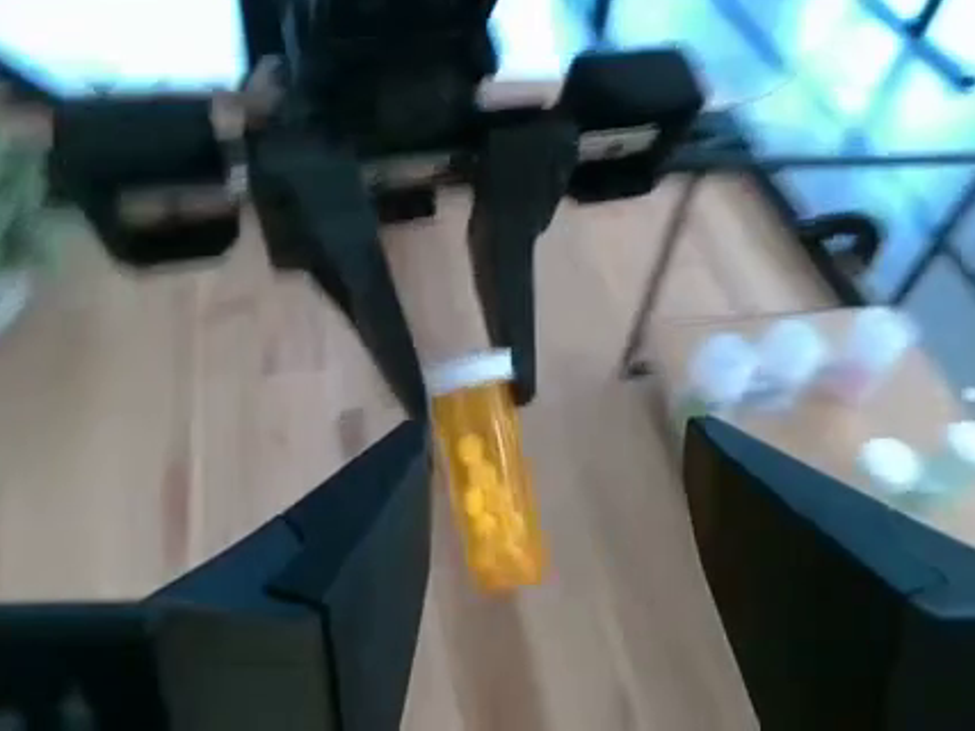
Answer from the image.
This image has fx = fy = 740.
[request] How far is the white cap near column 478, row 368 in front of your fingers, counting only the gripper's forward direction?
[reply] 0.091 meters
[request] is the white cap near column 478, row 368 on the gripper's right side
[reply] no
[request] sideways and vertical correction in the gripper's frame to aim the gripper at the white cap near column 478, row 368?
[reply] left 0.017 meters, down 0.029 meters
